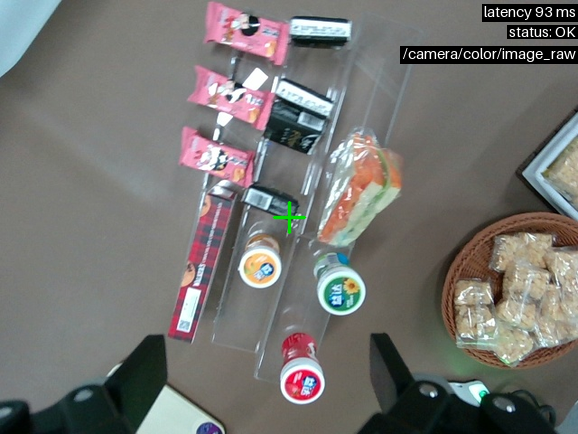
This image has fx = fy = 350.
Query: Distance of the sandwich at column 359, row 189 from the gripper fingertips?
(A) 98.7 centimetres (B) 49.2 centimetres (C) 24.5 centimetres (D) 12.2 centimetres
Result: (C)
